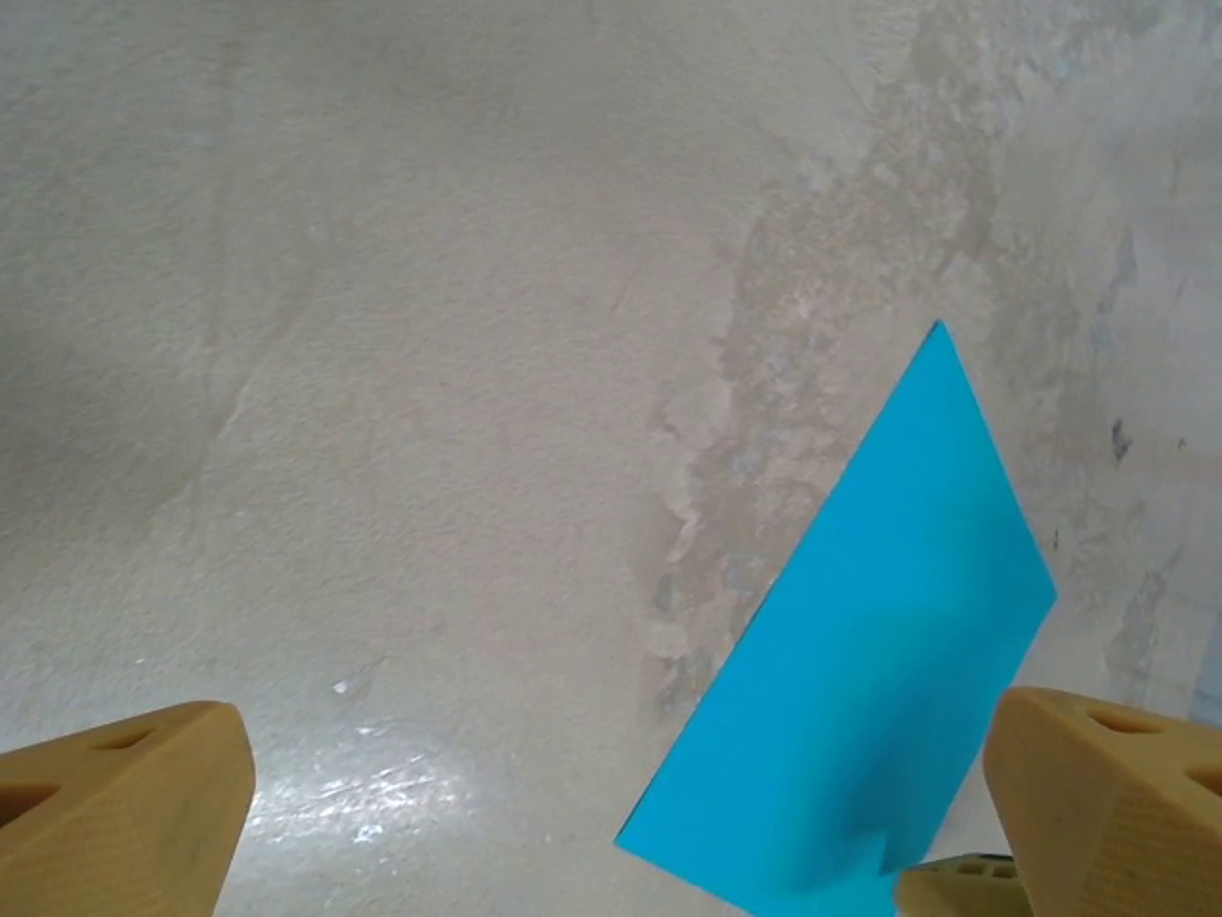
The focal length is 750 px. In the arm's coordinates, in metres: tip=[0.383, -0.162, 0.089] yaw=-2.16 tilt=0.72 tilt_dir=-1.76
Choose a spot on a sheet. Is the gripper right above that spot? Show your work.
Sheet: at (860, 669)
Going straight down, the gripper lands at: (383, 571)
Offset right in the picture ≈ 0.172 m
Offset up in the picture ≈ -0.075 m
Picture right, in the arm's axes = (cos(yaw), sin(yaw)) = (cos(-2.16), sin(-2.16)) = (-0.556, -0.831)
Picture up, in the arm's axes = (-sin(yaw), cos(yaw)) = (0.831, -0.556)
Move = offset right × picture right + offset up × picture up = 0.172 × (-0.556, -0.831) + (-0.075) × (0.831, -0.556) = (-0.158, -0.101) m
Goal = tip + move = (0.383, -0.162) + (-0.158, -0.101) = (0.225, -0.263) m
Distance to move = √((-0.158)² + (-0.101)²) = 0.188 m
Lined up (within 0.02 m)? 0.188 ≥ 0.02, so no
